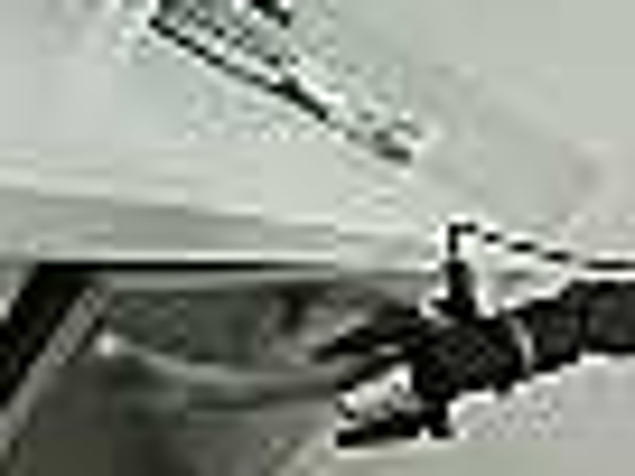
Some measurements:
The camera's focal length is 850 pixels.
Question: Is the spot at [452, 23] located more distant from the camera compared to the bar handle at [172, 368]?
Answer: Yep

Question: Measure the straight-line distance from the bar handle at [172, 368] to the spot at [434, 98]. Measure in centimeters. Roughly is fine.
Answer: About 111 centimeters

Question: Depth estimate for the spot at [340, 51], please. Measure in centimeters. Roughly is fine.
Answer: About 162 centimeters

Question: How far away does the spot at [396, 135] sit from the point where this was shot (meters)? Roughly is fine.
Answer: About 1.43 meters

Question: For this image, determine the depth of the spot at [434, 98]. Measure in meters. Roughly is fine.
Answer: About 1.56 meters

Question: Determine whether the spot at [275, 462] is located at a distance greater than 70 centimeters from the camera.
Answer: Yep

